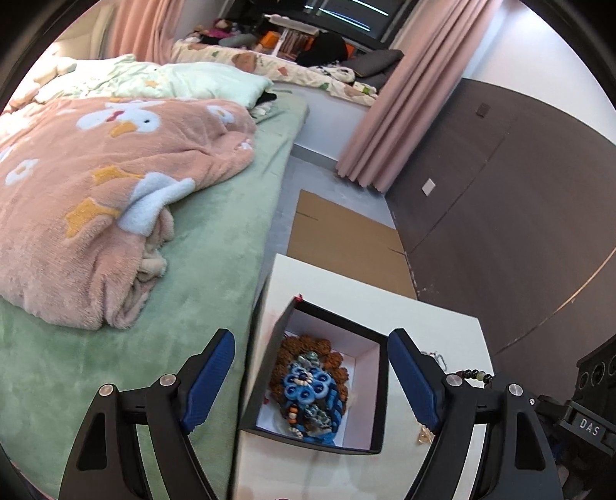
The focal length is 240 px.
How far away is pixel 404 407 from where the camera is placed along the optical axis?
0.716 ft

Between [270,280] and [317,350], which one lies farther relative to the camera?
[270,280]

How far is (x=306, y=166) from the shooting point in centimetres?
159.7

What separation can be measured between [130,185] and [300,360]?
0.250 metres

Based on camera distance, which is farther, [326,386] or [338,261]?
[338,261]

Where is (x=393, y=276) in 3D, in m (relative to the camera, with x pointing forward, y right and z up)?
(1.117, 0.421, -0.130)

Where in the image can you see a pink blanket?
(96, 184)

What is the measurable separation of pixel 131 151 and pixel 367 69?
1749 mm

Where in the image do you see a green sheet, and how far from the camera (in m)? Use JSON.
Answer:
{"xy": [215, 261], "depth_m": 0.264}

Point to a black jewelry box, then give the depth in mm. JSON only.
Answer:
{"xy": [379, 389], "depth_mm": 176}

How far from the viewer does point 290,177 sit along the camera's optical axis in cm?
140.3

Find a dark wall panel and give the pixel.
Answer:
[520,184]

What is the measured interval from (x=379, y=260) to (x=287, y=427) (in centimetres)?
107.8

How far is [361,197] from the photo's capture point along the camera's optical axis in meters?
1.600

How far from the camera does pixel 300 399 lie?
0.500 ft

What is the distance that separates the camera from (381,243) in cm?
128.3

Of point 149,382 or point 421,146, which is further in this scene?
point 421,146

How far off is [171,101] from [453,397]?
0.534 m

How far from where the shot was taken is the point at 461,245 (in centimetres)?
89.7

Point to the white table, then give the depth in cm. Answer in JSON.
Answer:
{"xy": [439, 323], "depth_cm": 34.3}

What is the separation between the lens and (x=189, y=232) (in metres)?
0.276

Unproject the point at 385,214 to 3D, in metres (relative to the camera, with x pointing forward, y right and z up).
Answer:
(1.578, 0.538, 0.254)
